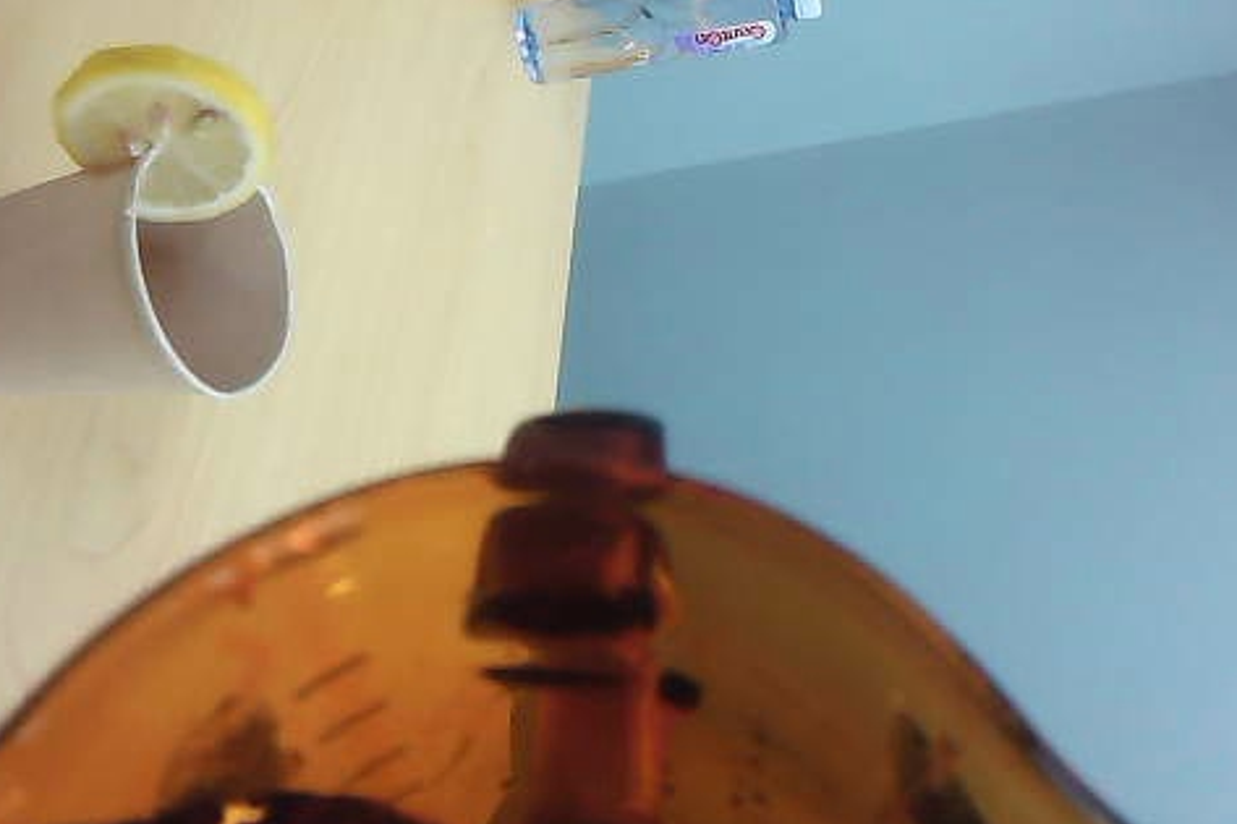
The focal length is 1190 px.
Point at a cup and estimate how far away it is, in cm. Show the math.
Position in the image: (43, 289)
Opposite edges: (78, 389), (80, 172)
Size in the image = sqrt((80 - 78)^2 + (389 - 172)^2) = 217 px
Physical size ≈ 6.0 cm
Distance from the camera = focal length * physical size / size in the image = 1190 * 6.0 / 217 = 32.9 cm
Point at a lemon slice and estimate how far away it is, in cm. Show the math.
Position in the image: (171, 108)
Opposite edges: (88, 61), (250, 197)
Size in the image = sqrt((250 - 88)^2 + (197 - 61)^2) = 212 px
Physical size ≈ 5.5 cm
Distance from the camera = focal length * physical size / size in the image = 1190 * 5.5 / 212 = 30.9 cm
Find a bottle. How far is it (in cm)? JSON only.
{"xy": [730, 9], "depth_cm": 90.9}
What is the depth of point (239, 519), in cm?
48.7
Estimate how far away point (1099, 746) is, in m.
1.746
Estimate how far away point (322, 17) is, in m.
0.624
